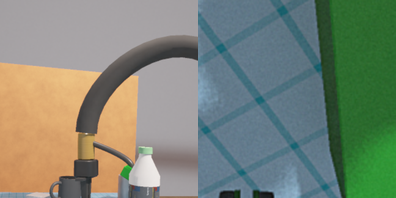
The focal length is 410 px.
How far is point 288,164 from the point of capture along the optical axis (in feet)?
0.502

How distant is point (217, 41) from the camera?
12.6cm

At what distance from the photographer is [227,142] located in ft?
0.478

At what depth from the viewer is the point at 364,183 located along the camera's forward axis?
0.114m

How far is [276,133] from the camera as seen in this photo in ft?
0.477

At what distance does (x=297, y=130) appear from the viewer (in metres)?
0.146

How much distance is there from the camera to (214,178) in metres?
0.154
